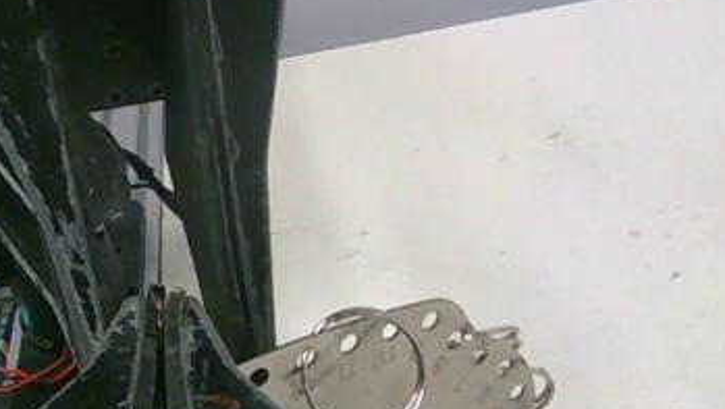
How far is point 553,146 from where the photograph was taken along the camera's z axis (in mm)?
591

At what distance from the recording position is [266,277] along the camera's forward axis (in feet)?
0.518

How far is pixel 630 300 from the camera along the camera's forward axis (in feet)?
1.600

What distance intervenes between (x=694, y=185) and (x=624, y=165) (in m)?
0.039

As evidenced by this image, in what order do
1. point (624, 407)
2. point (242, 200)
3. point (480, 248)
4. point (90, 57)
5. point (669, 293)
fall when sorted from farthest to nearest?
point (480, 248)
point (669, 293)
point (624, 407)
point (90, 57)
point (242, 200)

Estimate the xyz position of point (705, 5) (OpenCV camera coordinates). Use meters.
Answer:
(0.236, -0.142, 0.701)

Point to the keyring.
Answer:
(366, 372)

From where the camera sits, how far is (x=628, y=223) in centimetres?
53.1

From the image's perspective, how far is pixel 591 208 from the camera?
0.544 meters

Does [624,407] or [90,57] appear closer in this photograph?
[90,57]

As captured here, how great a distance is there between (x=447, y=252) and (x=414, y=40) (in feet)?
0.790

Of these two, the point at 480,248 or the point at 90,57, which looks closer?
the point at 90,57

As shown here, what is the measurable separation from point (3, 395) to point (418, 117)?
0.328 meters

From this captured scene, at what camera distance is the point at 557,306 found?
1.599 ft

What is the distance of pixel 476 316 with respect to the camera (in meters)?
0.486

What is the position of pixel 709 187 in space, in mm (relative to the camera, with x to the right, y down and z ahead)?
(187, -9, 548)

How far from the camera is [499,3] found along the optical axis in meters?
0.802

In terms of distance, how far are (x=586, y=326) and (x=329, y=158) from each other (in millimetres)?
205
